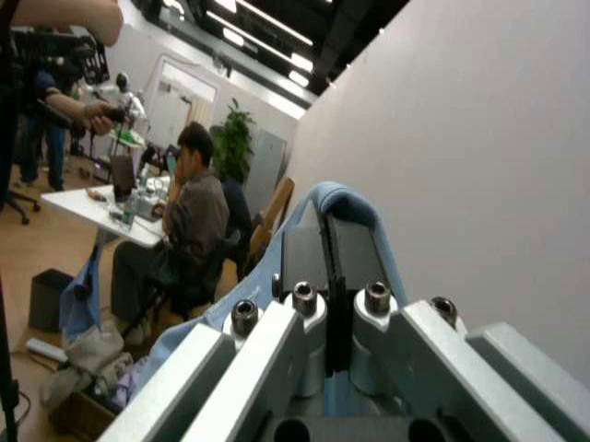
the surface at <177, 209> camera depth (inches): 74.5
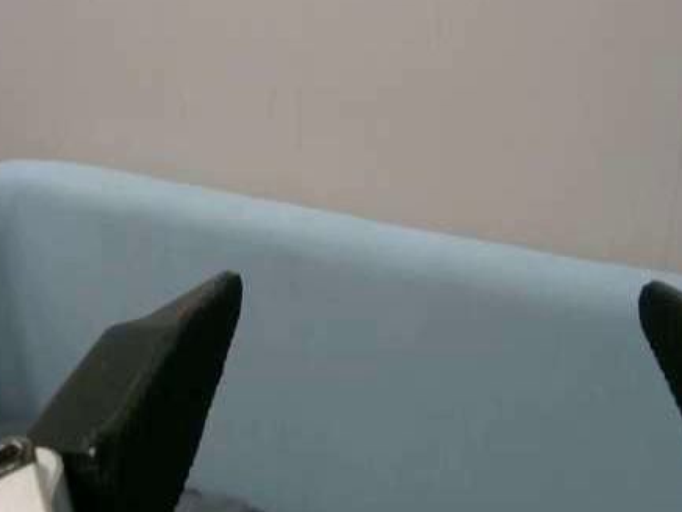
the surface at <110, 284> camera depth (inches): 19.0
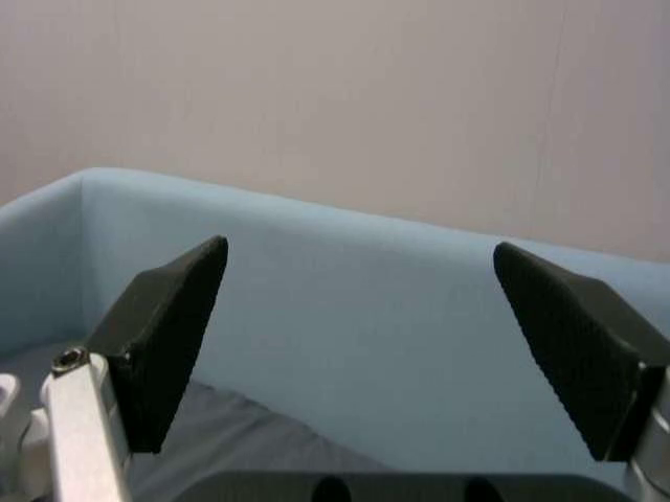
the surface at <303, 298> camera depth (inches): 29.4
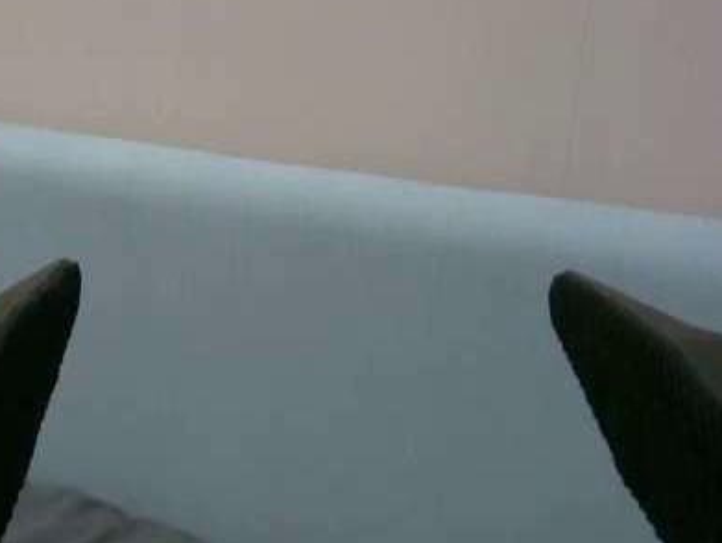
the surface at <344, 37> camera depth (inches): 18.3
